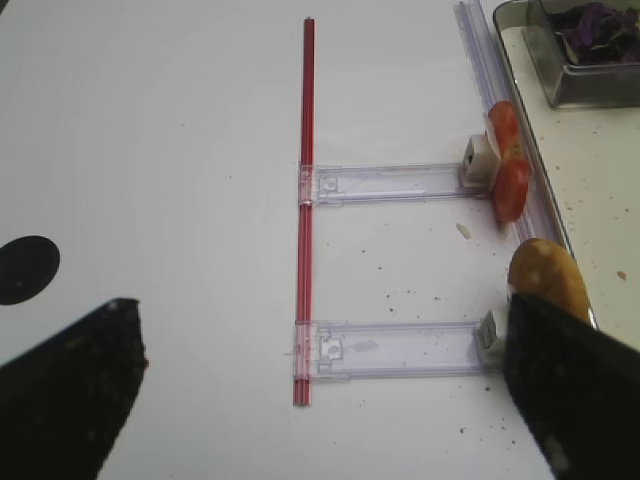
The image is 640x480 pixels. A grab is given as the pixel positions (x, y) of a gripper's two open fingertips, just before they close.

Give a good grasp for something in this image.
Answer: [[447, 181], [539, 152]]

